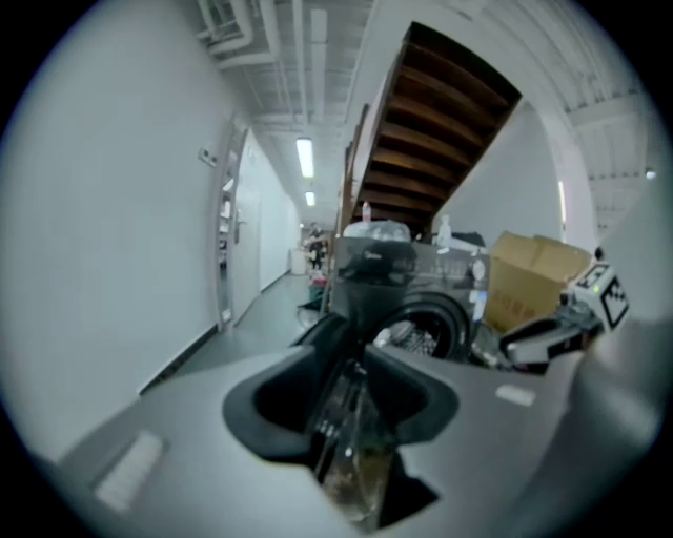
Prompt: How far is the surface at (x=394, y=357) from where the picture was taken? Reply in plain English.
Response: That's 2.9 inches.

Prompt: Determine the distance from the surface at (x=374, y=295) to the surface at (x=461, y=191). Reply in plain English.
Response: ~86.2 inches

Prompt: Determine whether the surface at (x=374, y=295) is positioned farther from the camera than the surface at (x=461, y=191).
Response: No

